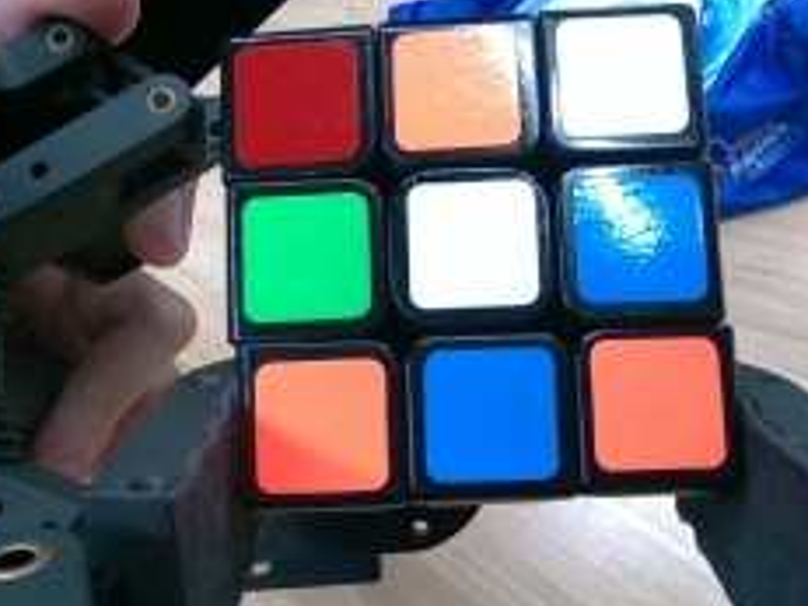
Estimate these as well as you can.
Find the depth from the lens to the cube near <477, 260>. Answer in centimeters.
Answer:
8.4 cm
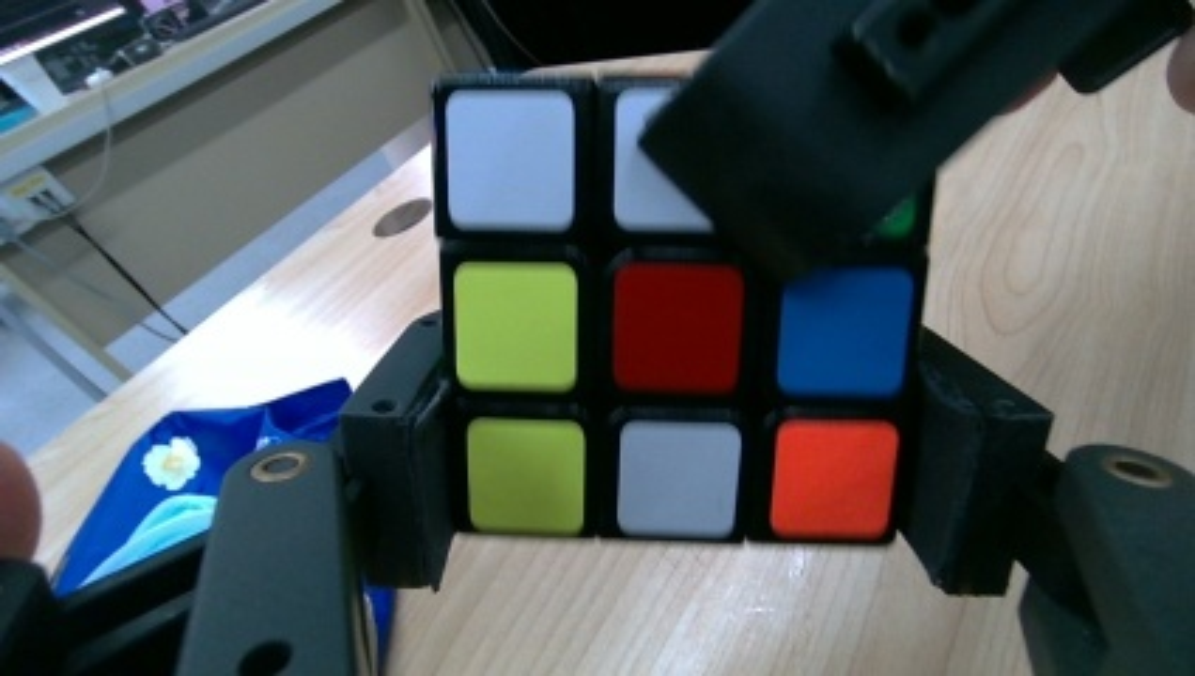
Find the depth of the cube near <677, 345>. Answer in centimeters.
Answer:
7.5 cm
